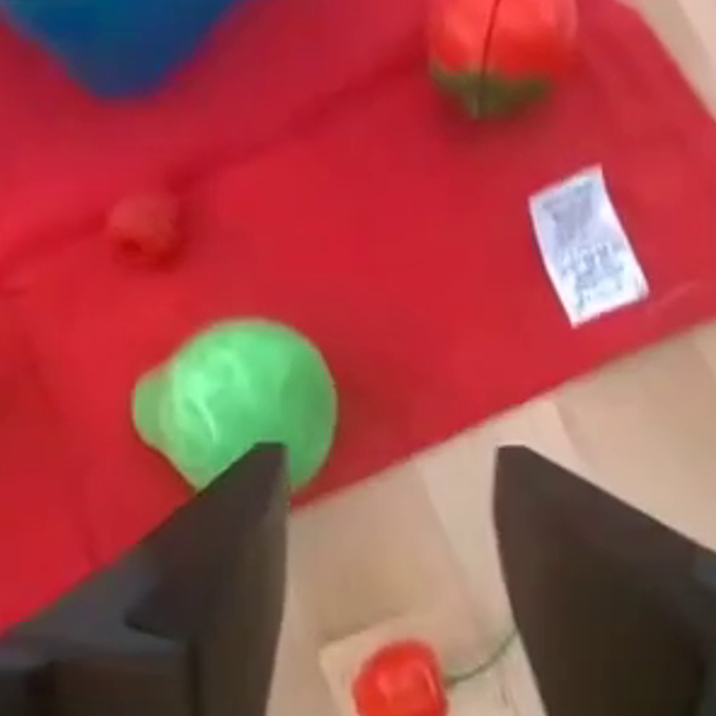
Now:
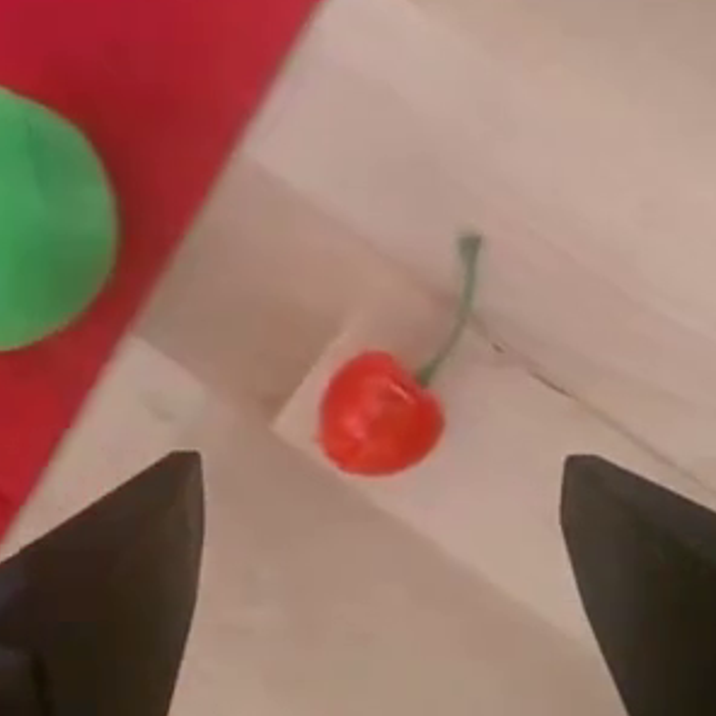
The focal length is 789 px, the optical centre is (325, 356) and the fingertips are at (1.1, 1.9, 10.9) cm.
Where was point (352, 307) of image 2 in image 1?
[420, 604]
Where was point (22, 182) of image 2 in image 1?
[297, 411]
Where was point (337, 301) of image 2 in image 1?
[412, 593]
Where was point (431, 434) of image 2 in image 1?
out of view
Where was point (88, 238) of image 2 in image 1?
[310, 462]
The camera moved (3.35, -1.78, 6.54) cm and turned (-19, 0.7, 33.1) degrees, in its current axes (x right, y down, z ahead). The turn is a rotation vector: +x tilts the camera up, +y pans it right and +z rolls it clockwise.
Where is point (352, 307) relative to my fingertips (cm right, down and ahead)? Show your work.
In image 1: (420, 604)
Lens distortion: small
With the camera's turn undone = (420, 604) rotated by (19, -0.7, -33.1) degrees = (451, 263)
Disparity in x = 451 - 352 = 99 px
Pixels from centre = 451 - 325 = 126 px
Depth = (focal length * move right - pixels from centre * move ahead) / disparity = (789 * 3.35 - 126 * 6.54) / 99 = (2643.15 - 824.04) / 99 = 1819.11 / 99 = 18.4 cm
Right of the camera = (x - centre x) * depth / focal length = (352 - 325) * 18.4 / 789 = 0.6 cm
Down from the camera = (y - centre y) * depth / focal length = (307 - 356) * 18.4 / 789 = -1.1 cm
Offset = (right, down, depth) - fingertips = (0.6, -1.1, 18.4) - (1.1, 1.9, 10.9) = (-0.5, -3.0, 7.5) cm
Would the fingertips close on that exact spot? no
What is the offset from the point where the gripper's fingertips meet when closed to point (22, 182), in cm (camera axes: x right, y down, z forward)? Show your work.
In image 1: (297, 411)
Lens distortion: small
With the camera's turn undone = (297, 411) rotated by (19, -0.7, -33.1) degrees = (247, 169)
Disparity in x = 247 - 22 = 225 px
Pixels from centre = 247 - 325 = -78 px
Depth = (focal length * move right - pixels from centre * move ahead) / disparity = (789 * 3.35 - (-78) * 6.54) / 225 = (2643.15 - (-510.12)) / 225 = 3153.27 / 225 = 14.0 cm
Right of the camera = (x - centre x) * depth / focal length = (22 - 325) * 14.0 / 789 = -5.4 cm
Down from the camera = (y - centre y) * depth / focal length = (182 - 356) * 14.0 / 789 = -3.1 cm
Offset = (right, down, depth) - fingertips = (-5.4, -3.1, 14.0) - (1.1, 1.9, 10.9) = (-6.5, -5.0, 3.1) cm
Would the fingertips close on that exact spot? no
